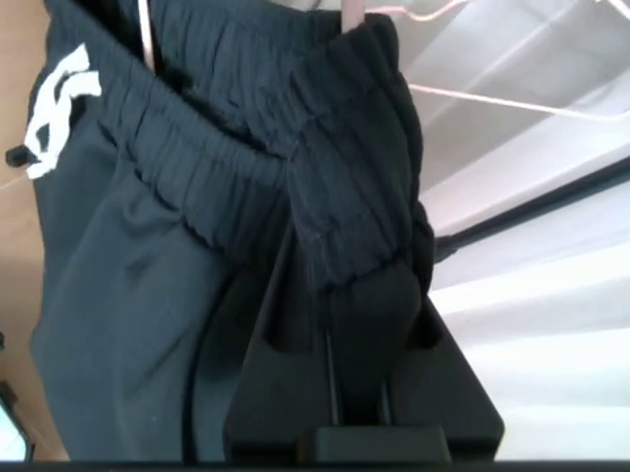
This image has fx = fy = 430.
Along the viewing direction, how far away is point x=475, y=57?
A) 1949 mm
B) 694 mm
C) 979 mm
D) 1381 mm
B)
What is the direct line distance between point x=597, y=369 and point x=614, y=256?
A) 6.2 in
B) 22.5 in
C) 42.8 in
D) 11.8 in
D)
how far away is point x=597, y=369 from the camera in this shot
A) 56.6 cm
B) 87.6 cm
B)
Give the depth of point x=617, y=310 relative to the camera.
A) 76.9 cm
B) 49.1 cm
A)
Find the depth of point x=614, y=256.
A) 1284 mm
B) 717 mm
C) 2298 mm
B)
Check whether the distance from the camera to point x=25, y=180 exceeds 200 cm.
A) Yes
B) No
B)
